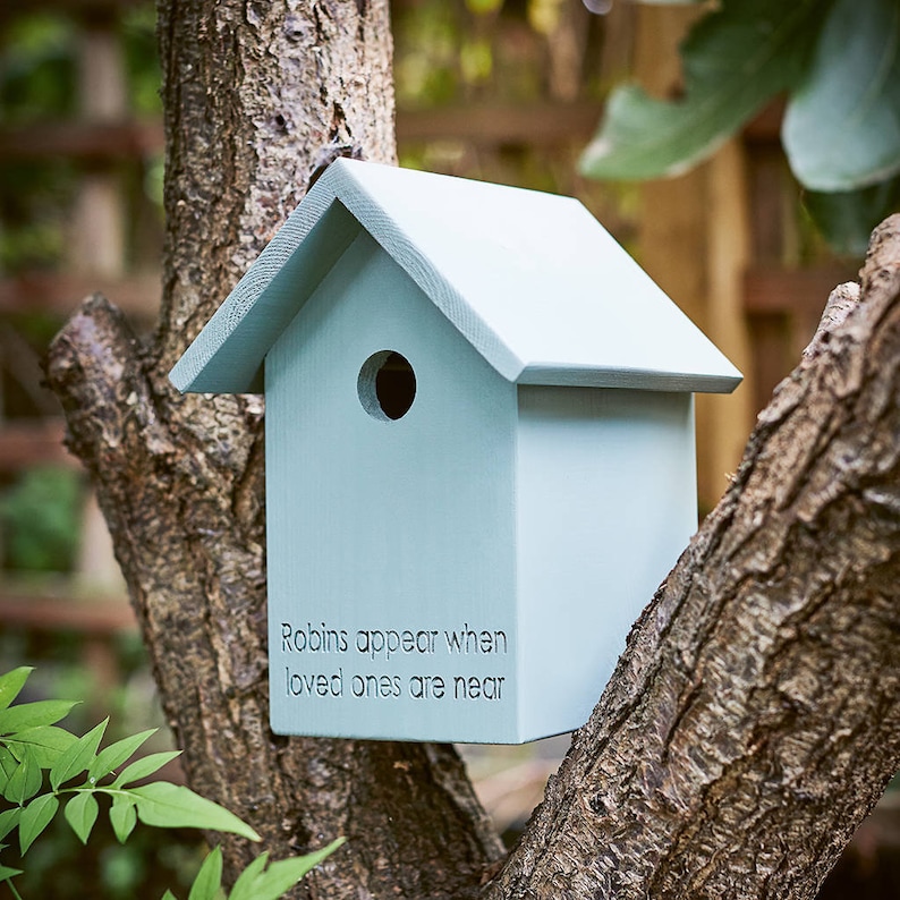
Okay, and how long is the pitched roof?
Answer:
213 mm
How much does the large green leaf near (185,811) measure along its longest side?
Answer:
49 mm
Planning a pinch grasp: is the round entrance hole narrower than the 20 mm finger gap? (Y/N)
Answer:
N
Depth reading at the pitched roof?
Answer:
767 mm
